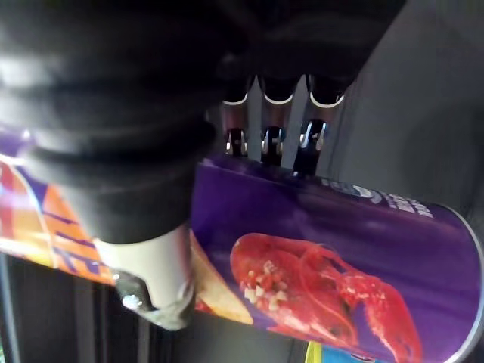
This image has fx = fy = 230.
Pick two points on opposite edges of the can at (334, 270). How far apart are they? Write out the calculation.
Actual size: about 7.0 cm
Edge pixels: (319, 341), (354, 185)
Apparent size = sqrt((354 - 319)^2 + (341 - 185)^2) = 160 px
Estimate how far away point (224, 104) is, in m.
0.131
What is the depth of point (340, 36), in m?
0.059
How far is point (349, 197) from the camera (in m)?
0.100
